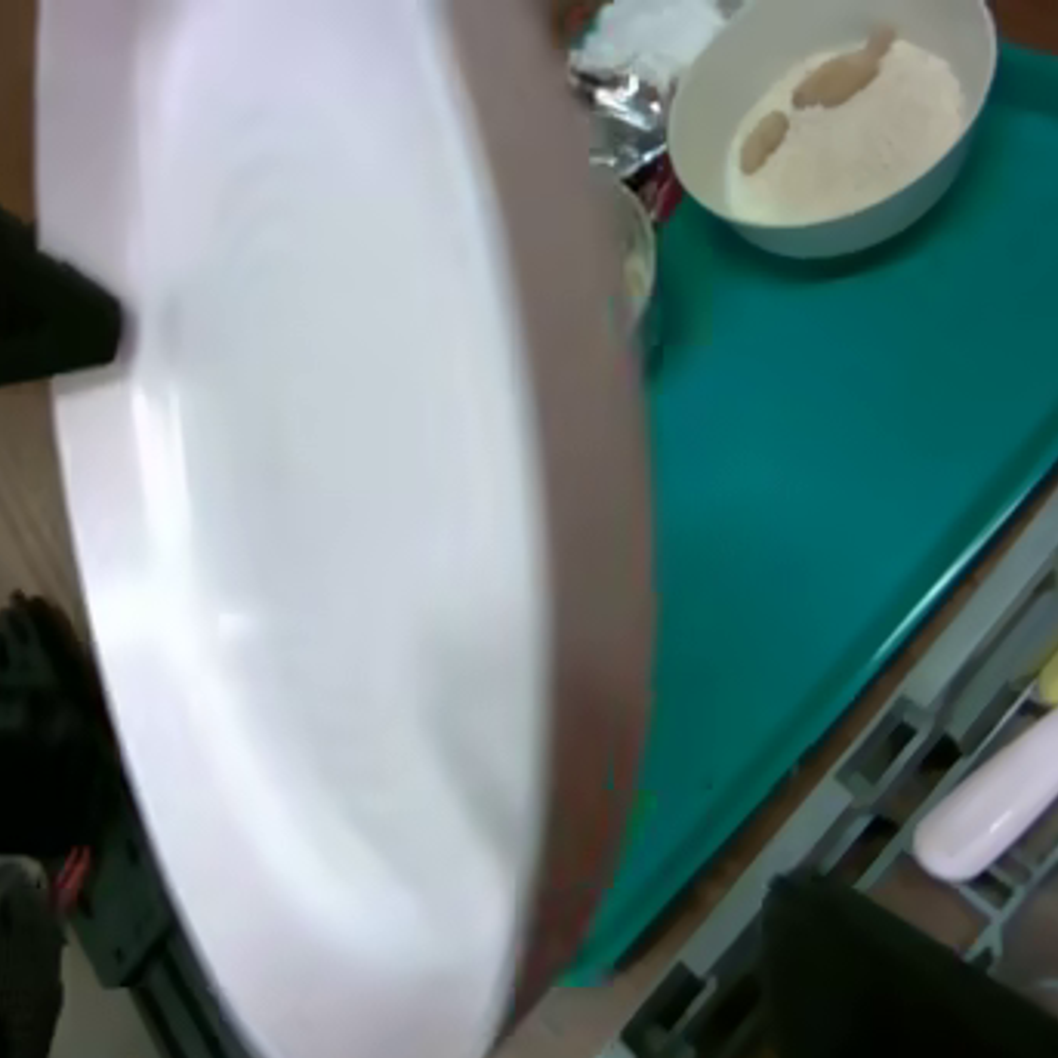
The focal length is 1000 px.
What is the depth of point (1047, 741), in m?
0.293
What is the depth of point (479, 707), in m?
0.131
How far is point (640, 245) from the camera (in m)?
0.435
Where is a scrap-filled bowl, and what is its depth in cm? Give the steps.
Position in the image: (818, 180)
Edges: (670, 129), (970, 129)
Apparent span = 970 − 670 = 300 px
Real span ≈ 11.3 cm
Depth = focal length × real span ÷ apparent span = 1000 × 11.3 ÷ 300 = 37.7 cm
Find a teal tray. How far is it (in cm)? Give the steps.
Position in the image: (880, 384)
Edges: (660, 345), (944, 587)
Apparent span = √((944 − 660)² + (587 − 345)²) = 373 px
Real span ≈ 15.8 cm
Depth = focal length × real span ÷ apparent span = 1000 × 15.8 ÷ 373 = 42.4 cm
